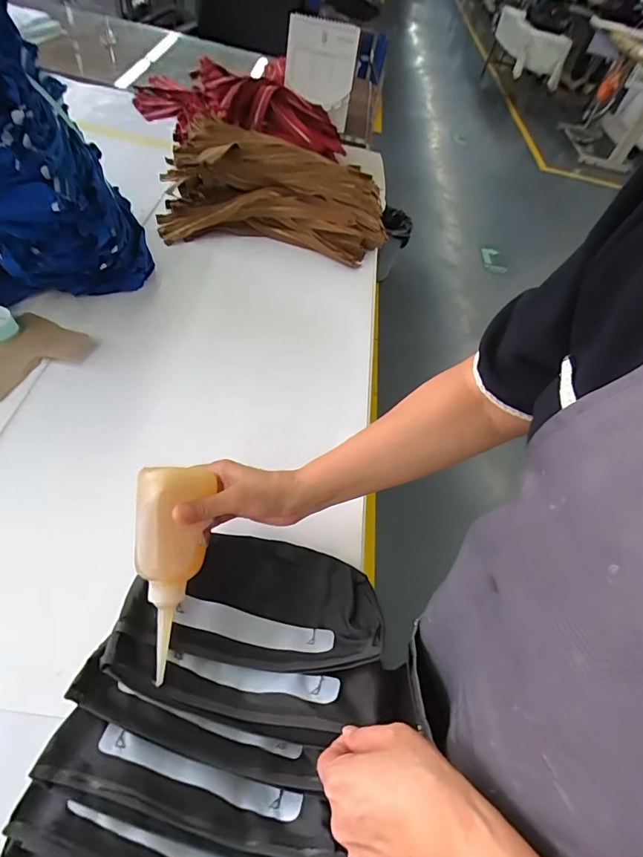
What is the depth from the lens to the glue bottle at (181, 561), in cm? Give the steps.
Edge pixels: (178, 466), (159, 686)
Physical span across the line of sight ≈ 19.5 cm
Apparent span = √((178 − 159)² + (686 − 466)²) = 221 px
Focal length ≈ 430 px
Distance from the camera = focal length × physical span / apparent span = 430 × 19.5 / 221 = 37.9 cm
